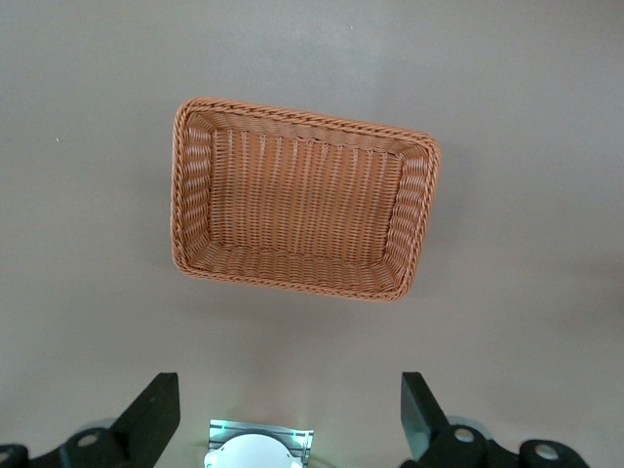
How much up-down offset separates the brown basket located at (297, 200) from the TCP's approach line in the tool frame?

About 0.083 metres up.

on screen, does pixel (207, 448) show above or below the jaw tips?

Pixel (207, 448) appears below the jaw tips in the image.

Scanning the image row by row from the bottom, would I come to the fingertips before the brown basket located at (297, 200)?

Yes.

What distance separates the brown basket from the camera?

0.558 metres.

